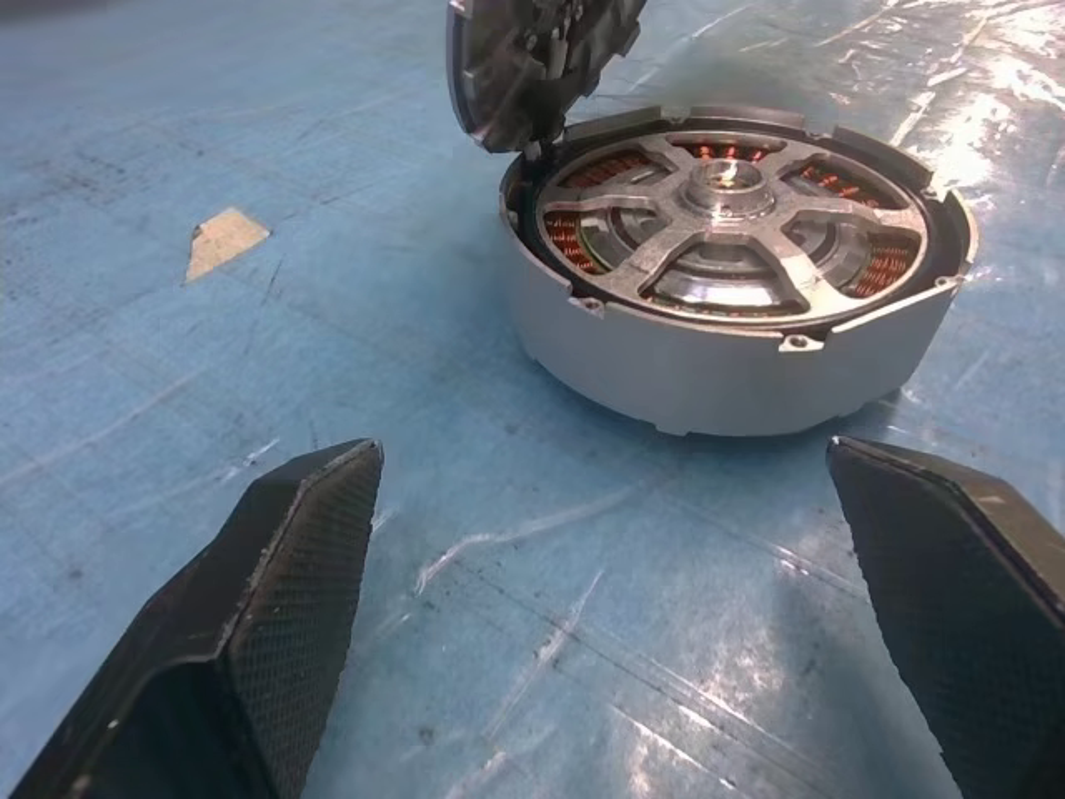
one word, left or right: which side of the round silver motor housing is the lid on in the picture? Left
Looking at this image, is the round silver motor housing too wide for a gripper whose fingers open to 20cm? No
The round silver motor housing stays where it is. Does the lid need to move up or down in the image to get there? Down
